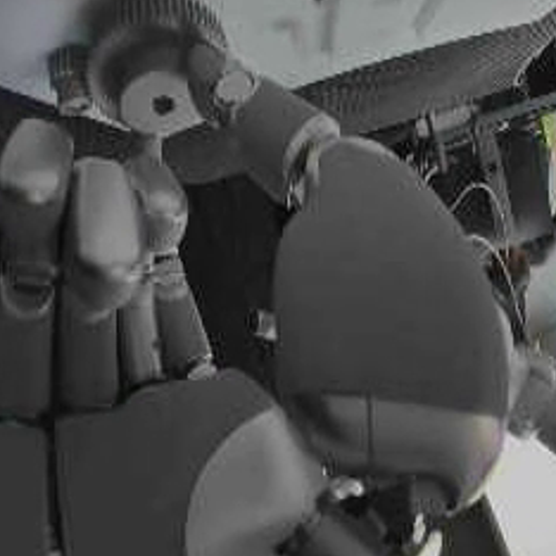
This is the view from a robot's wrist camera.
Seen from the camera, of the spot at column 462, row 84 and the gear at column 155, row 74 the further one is the spot at column 462, row 84.
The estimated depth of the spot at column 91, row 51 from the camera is 93 mm.
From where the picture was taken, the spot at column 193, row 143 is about 334 mm away.
